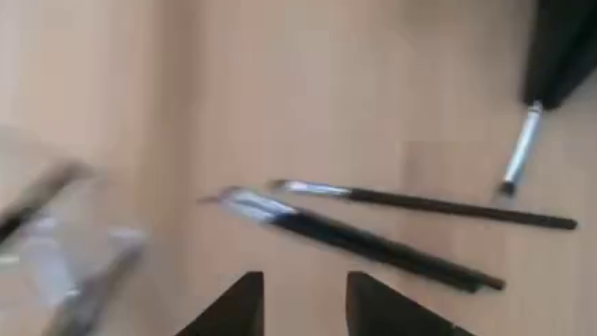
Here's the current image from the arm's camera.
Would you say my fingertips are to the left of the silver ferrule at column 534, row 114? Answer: Yes.
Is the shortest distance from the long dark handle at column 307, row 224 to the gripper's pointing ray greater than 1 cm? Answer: Yes.
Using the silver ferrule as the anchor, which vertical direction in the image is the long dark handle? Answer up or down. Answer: Down.
